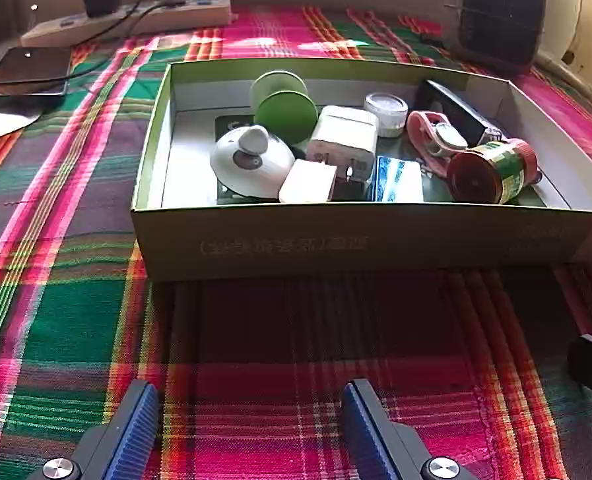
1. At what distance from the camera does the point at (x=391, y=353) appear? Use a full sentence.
From the viewpoint of this photo, the point at (x=391, y=353) is 13.6 cm away.
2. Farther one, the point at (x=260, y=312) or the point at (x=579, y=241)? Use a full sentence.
Between the point at (x=260, y=312) and the point at (x=579, y=241), the greater distance from the camera belongs to the point at (x=579, y=241).
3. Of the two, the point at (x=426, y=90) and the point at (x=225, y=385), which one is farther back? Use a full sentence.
Looking at the point at (x=426, y=90) and the point at (x=225, y=385), the one further back is the point at (x=426, y=90).
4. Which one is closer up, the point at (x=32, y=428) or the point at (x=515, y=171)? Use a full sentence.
Measured from the camera, the closer of the point at (x=32, y=428) and the point at (x=515, y=171) is the point at (x=32, y=428).
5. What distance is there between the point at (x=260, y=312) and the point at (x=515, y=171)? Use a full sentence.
The direct distance between the point at (x=260, y=312) and the point at (x=515, y=171) works out to 14.1 cm.
